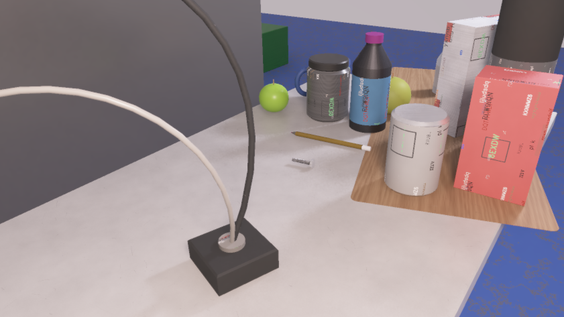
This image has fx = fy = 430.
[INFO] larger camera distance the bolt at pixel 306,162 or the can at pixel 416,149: the bolt
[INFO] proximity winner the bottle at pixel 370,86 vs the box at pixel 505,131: the box
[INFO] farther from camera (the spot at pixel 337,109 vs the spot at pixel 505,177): the spot at pixel 337,109
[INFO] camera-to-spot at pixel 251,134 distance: 41.0 cm
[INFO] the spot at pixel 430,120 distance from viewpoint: 54.1 cm
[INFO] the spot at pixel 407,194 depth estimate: 58.4 cm
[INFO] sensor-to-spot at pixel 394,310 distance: 41.3 cm
